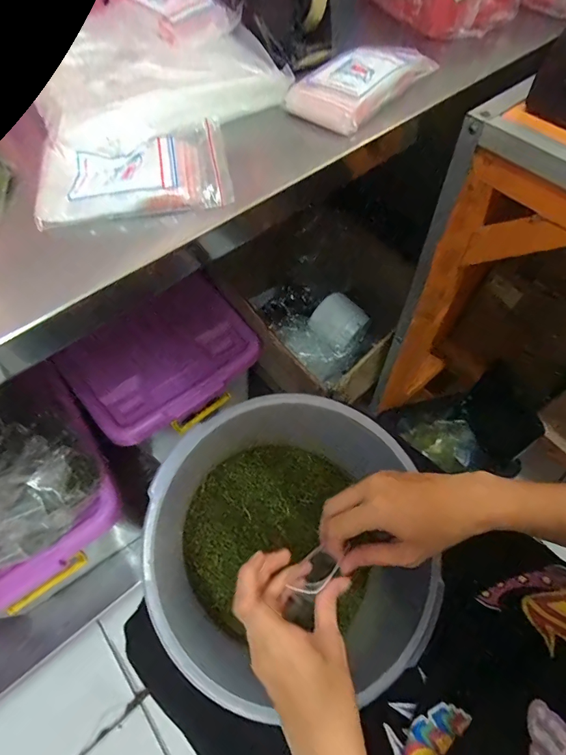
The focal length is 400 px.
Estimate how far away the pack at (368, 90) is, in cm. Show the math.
Edge pixels: (283, 106), (438, 64)
Physical size ≈ 15.9 cm
Size in the image = √((438 − 283)² + (106 − 64)²) = 161 px
Distance = focal length × physical size ÷ size in the image = 400 × 15.9 ÷ 161 = 39.5 cm
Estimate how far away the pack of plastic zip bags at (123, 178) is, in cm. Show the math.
Edge pixels: (38, 186), (227, 162)
Physical size ≈ 15.9 cm
Size in the image = √((227 − 38)² + (186 − 162)²) = 191 px
Distance = focal length × physical size ÷ size in the image = 400 × 15.9 ÷ 191 = 33.3 cm
